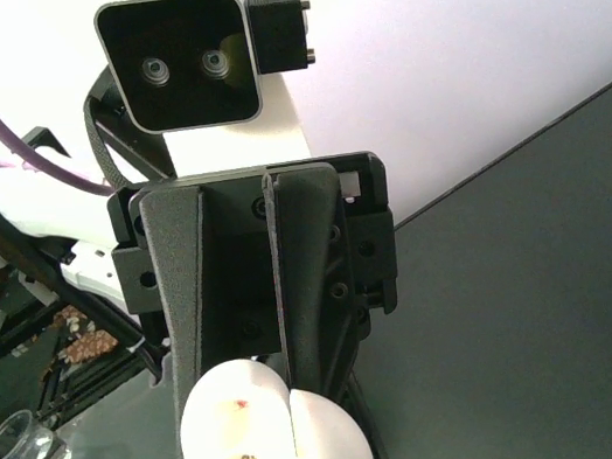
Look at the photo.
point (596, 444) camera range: 39.9 cm
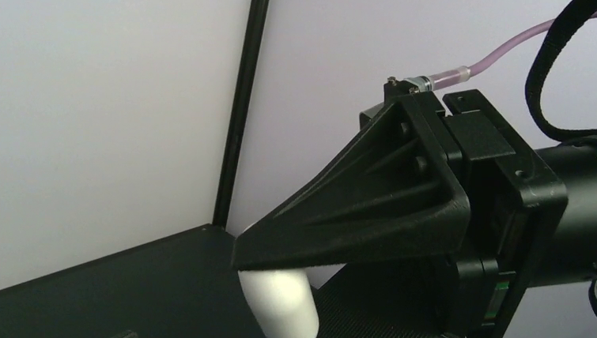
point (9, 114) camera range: 47.6 cm
